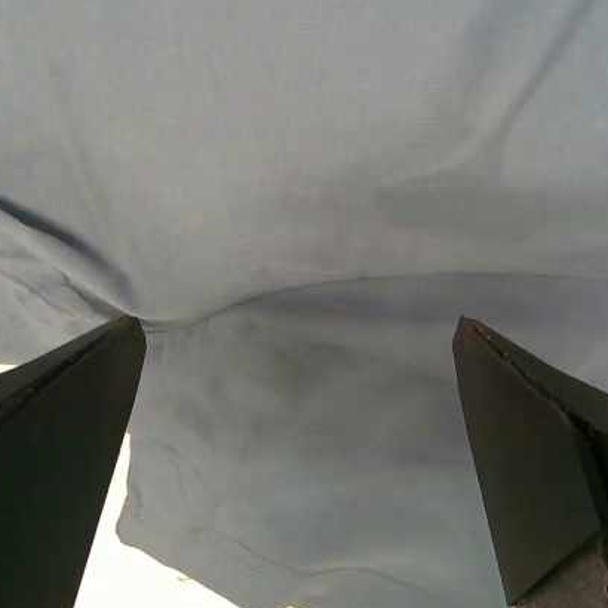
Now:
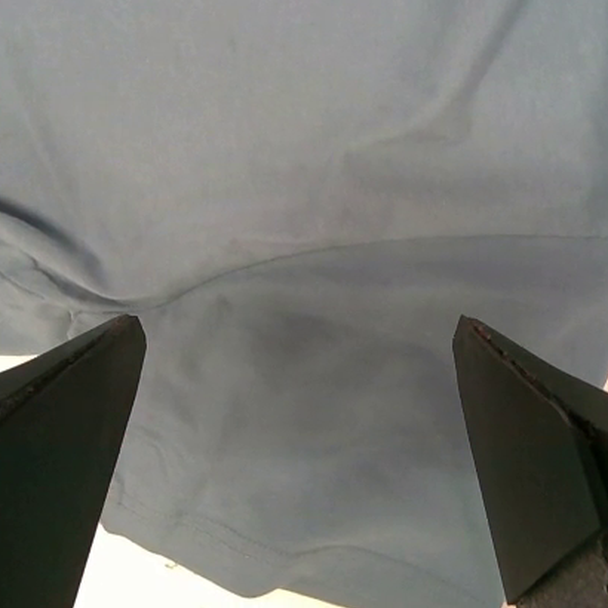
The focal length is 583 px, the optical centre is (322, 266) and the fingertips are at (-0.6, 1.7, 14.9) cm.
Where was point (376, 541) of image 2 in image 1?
[388, 564]
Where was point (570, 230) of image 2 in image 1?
[594, 272]
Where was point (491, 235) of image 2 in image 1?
[516, 273]
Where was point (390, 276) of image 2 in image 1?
[415, 308]
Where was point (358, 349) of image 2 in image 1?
[379, 377]
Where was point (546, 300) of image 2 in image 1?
[568, 339]
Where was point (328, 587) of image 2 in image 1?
[337, 607]
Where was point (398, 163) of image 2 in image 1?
[428, 200]
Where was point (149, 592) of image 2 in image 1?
[160, 604]
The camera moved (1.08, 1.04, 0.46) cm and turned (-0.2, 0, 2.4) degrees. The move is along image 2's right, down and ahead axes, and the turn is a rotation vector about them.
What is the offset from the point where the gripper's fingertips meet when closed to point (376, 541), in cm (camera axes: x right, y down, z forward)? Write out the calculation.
Match in image 1: (388, 564)
Lens distortion: small
With the camera's turn undone = (388, 564) rotated by (0.2, 0, -2.4) degrees = (400, 558)
Shift in x = 400 − 376 = 24 px
Pixels from centre = 400 − 322 = 78 px
Depth = (focal length × move right − pixels from centre × move ahead) ÷ shift = (583 × 1.08 − 78 × 0.46) ÷ 24 = (629.64 − 35.88) ÷ 24 = 593.76 ÷ 24 = 24.7 cm
Right of the camera = (x − centre x) × depth ÷ focal length = (376 − 322) × 24.7 ÷ 583 = 2.3 cm
Down from the camera = (y − centre y) × depth ÷ focal length = (541 − 266) × 24.7 ÷ 583 = 11.7 cm
From the fingertips = (right, down, depth) − fingertips = (2.3, 11.7, 24.7) − (-0.6, 1.7, 14.9) = (2.9, 10.0, 9.8) cm
Between the fingers? no
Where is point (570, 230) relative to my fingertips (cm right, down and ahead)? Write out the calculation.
Match in image 1: (594, 272)
Lens distortion: small
With the camera's turn undone = (594, 272) rotated by (0.2, 0, -2.4) degrees = (594, 259)
Shift in y = 259 − 230 = 29 px
Pixels from centre = 259 − 266 = -7 px
Depth = (focal length × move down − pixels from centre × move ahead) ÷ shift = (583 × 1.04 − (-7) × 0.46) ÷ 29 = (606.32 − (-3.22)) ÷ 29 = 609.54 ÷ 29 = 21.0 cm
Right of the camera = (x − centre x) × depth ÷ focal length = (570 − 322) × 21.0 ÷ 583 = 8.9 cm
Down from the camera = (y − centre y) × depth ÷ focal length = (230 − 266) × 21.0 ÷ 583 = -1.3 cm
From the fingertips = (right, down, depth) − fingertips = (8.9, -1.3, 21.0) − (-0.6, 1.7, 14.9) = (9.5, -3.0, 6.1) cm
Between the fingers? no
